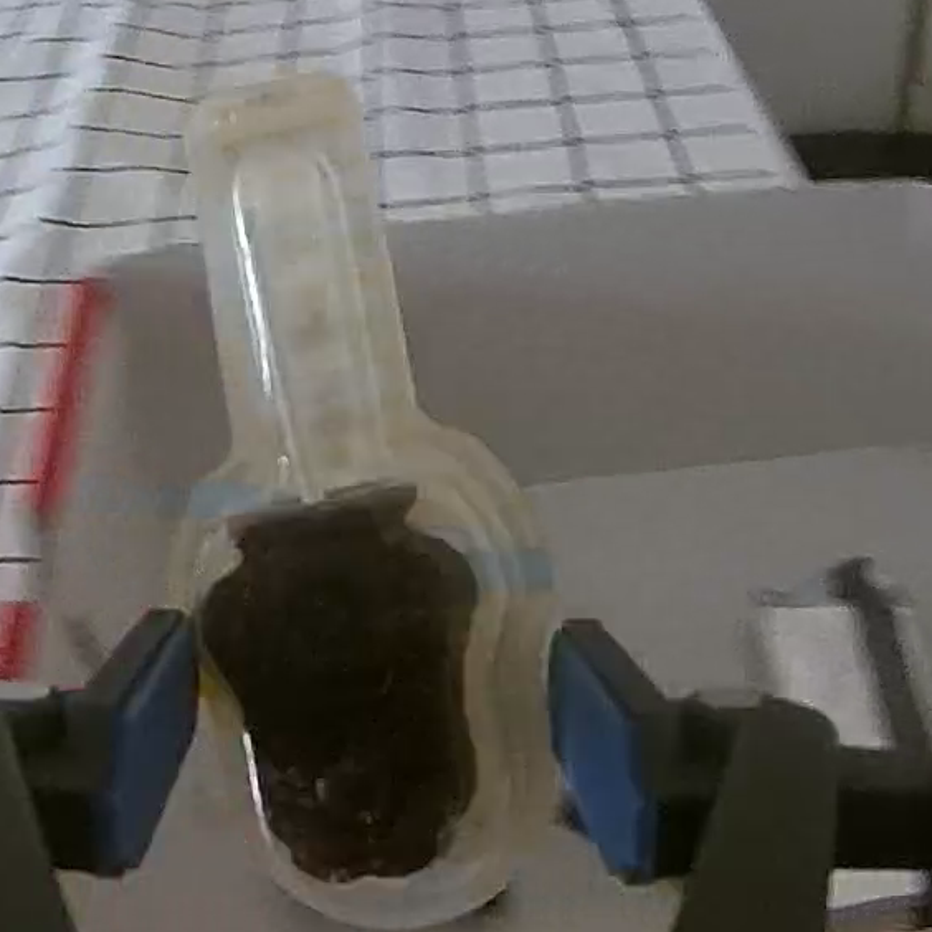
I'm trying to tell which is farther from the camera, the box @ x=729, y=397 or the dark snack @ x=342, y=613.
box
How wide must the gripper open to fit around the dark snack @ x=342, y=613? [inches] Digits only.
1.0
